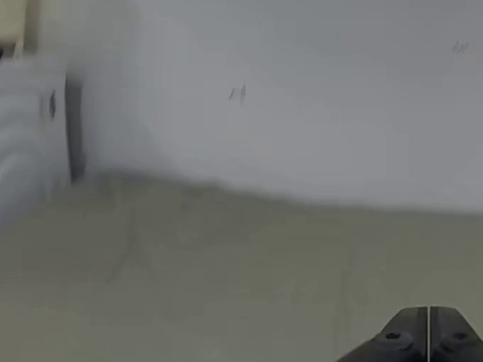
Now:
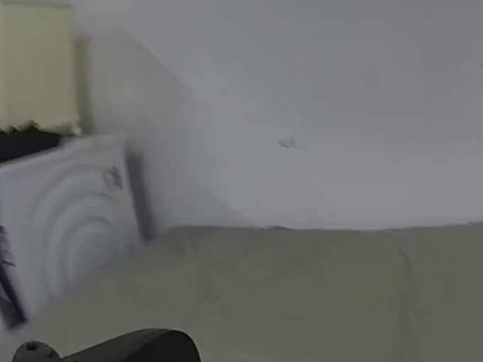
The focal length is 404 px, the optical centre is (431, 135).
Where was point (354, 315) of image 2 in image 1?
[283, 292]
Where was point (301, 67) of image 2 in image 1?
[264, 20]
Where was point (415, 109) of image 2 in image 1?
[374, 83]
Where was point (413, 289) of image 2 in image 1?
[347, 272]
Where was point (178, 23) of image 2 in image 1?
out of view
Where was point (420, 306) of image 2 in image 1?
[352, 292]
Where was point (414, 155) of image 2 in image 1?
[365, 130]
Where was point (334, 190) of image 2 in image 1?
[278, 154]
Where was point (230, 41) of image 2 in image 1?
out of view
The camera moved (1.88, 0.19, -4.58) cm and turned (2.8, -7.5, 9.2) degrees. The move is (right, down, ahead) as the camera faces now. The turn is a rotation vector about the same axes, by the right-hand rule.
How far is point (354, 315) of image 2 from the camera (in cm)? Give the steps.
Match in image 1: (283, 292)
Lens distortion: too large to triangulate
Depth by eye ≈ 70.5 cm
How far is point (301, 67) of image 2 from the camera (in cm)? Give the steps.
Match in image 1: (264, 20)
Lens distortion: too large to triangulate
Depth by eye ≈ 121.2 cm
